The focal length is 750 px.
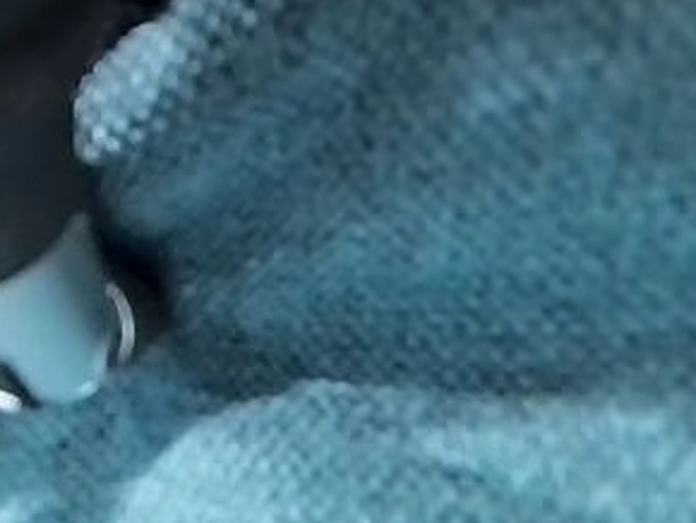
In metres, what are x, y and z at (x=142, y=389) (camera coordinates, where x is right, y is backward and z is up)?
(-0.027, -0.097, -0.017)

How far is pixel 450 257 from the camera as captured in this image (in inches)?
3.34

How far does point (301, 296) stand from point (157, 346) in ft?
0.067

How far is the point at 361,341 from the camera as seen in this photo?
0.090 m

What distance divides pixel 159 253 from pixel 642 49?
0.056 m

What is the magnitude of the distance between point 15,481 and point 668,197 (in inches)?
3.39

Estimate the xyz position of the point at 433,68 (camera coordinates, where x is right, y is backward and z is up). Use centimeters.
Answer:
(0.9, -8.3, 2.1)

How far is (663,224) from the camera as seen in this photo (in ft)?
0.269

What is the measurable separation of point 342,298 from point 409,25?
31 millimetres

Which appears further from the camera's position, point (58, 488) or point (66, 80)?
point (58, 488)

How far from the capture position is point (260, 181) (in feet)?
0.283

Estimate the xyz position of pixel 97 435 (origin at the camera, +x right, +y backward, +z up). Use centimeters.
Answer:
(-3.3, -9.8, -2.3)

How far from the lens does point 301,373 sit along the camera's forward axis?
0.092 metres

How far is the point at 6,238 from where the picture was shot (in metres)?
0.072

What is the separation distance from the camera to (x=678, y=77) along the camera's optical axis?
0.080 m

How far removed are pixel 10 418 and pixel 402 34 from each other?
70 millimetres

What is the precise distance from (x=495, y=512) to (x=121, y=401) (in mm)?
47

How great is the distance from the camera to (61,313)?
8.2cm

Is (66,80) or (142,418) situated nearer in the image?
(66,80)

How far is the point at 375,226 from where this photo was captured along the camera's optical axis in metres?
0.085
